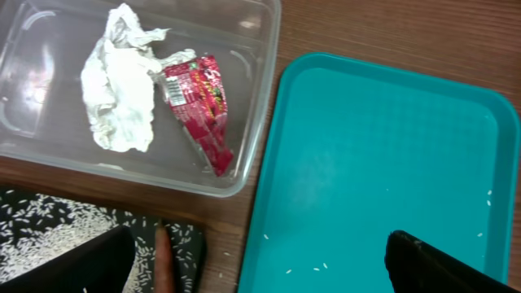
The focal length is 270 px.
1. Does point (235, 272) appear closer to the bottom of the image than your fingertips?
Yes.
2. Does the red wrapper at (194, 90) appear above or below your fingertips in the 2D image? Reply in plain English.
The red wrapper at (194, 90) appears above the fingertips in the 2D image.
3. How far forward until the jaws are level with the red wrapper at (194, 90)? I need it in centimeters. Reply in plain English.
For the fingertips to be even with the red wrapper, the arm must advance 22.3 centimeters.
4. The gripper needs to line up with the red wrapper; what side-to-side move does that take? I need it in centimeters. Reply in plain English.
The lateral shift required before the jaws line up with the red wrapper is 7.5 centimeters to the left.
